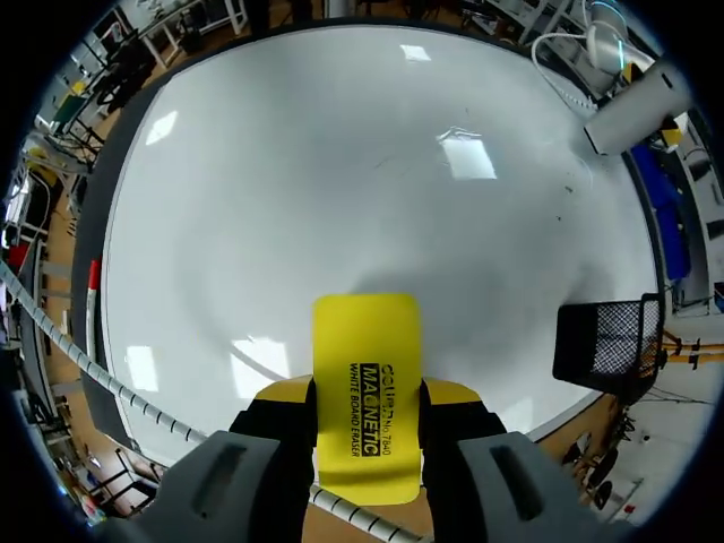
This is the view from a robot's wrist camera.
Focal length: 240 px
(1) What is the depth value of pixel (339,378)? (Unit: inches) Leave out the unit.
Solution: 3.7
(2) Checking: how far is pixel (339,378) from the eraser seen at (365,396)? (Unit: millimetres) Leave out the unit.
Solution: 13
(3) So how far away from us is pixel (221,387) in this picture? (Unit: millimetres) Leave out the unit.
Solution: 147
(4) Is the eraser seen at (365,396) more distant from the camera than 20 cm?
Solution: no
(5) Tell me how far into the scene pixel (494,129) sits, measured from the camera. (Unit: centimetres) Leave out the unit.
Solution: 19.3
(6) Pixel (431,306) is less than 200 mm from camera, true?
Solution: yes
